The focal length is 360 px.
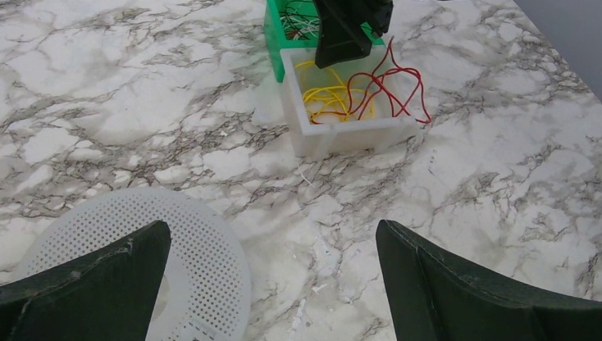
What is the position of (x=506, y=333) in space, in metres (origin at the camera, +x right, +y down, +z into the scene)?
(0.037, 0.029, 0.063)

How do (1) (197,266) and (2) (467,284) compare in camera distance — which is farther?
(1) (197,266)

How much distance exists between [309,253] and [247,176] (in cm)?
12.0

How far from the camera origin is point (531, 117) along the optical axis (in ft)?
1.928

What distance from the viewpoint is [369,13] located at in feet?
1.200

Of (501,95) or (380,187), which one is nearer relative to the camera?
(380,187)

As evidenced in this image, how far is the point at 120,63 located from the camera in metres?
0.470

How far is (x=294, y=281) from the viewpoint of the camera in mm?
394

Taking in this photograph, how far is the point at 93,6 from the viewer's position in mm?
501

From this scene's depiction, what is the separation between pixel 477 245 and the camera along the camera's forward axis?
46.4 cm

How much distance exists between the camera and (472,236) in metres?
0.468

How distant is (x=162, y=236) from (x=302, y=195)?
311 millimetres

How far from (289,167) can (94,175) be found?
22.8 centimetres

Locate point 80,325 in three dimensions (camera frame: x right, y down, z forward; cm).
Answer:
(-5.3, 3.7, 8.1)

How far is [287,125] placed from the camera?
1.573 feet

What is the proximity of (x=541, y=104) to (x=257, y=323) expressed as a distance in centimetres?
57.9

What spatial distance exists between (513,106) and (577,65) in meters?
0.221

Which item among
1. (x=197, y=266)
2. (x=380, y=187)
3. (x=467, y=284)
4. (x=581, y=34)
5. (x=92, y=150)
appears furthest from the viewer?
(x=581, y=34)

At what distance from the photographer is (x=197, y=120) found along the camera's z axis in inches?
18.01

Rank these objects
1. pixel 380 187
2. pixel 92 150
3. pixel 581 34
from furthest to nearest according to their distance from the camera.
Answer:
pixel 581 34 > pixel 380 187 > pixel 92 150

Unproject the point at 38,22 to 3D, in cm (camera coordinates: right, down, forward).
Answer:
(-35.4, -19.9, 47.1)

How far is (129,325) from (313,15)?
533 mm
